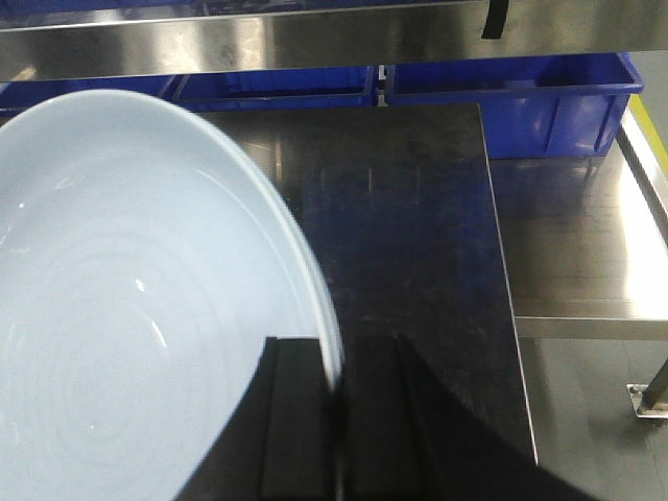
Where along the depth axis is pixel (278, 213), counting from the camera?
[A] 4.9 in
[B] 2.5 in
A
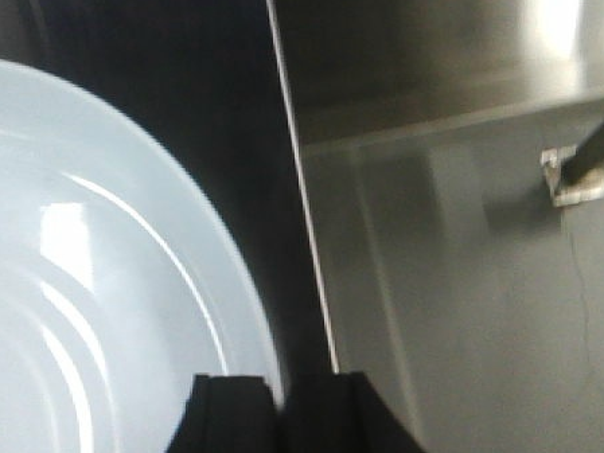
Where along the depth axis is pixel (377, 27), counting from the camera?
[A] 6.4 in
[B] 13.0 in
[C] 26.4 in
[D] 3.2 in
C
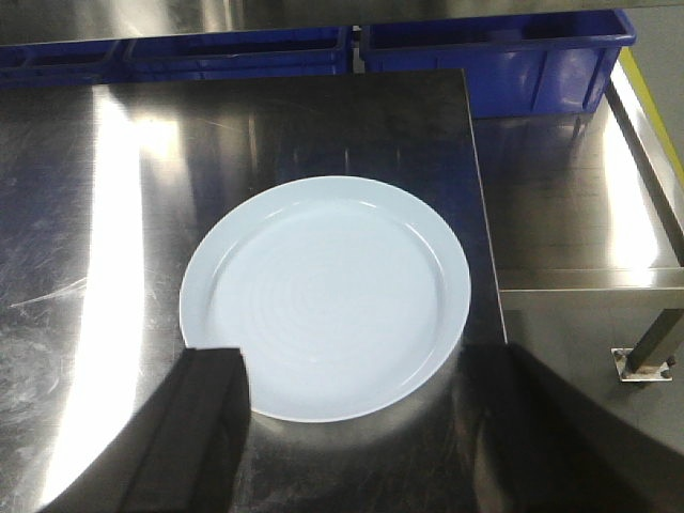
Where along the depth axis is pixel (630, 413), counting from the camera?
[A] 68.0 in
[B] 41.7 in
B
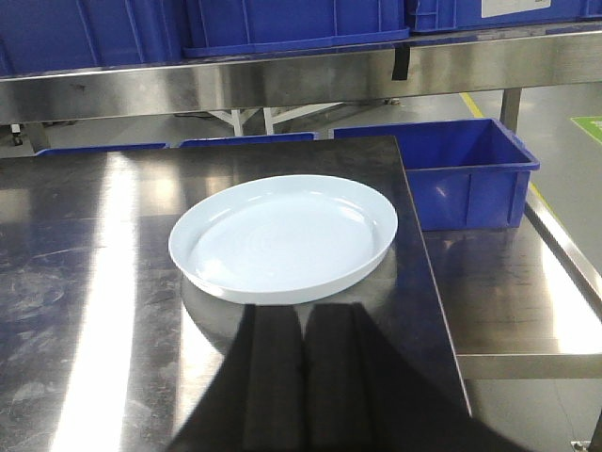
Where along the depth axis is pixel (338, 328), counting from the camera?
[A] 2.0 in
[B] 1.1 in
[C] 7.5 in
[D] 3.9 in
D
